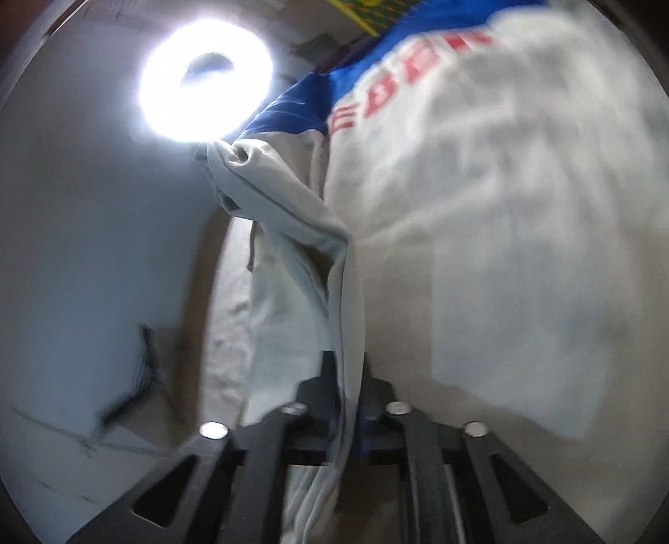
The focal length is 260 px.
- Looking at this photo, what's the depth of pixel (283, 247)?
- I'd say 11.8 cm.
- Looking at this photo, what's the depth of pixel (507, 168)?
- I'd say 9.1 cm.
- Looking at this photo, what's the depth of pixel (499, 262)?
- I'd say 8.9 cm.
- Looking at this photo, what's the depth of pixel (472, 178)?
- I'd say 10.6 cm.
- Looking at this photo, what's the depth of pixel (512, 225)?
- I'd say 8.7 cm.
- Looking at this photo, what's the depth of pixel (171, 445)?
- I'd say 164.6 cm.
